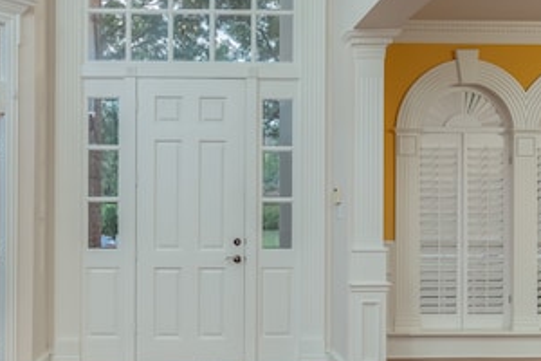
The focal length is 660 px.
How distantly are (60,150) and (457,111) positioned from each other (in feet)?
11.4

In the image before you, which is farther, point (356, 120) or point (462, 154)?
point (462, 154)

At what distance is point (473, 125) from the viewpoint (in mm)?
6091

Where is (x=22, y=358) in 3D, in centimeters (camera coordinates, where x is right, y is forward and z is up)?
(-179, 451, -128)

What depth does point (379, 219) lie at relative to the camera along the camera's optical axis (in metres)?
5.02

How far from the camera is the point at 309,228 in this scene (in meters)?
5.46

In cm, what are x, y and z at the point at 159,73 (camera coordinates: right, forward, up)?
(-92, 536, 88)

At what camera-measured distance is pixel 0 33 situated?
4550 millimetres

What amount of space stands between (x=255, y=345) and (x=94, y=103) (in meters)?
2.39

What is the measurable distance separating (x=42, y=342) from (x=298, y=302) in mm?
2087

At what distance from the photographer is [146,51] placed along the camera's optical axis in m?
5.42

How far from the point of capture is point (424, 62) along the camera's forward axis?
6.03 meters

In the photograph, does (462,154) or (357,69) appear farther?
(462,154)

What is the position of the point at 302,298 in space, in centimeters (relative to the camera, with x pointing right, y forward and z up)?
(25, 545, -98)

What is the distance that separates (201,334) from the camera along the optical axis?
5.32m

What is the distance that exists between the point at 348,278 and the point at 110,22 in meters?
2.82

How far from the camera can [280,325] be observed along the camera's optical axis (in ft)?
17.8

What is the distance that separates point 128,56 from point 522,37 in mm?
3422

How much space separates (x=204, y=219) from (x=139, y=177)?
2.07 ft

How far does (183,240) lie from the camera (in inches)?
210
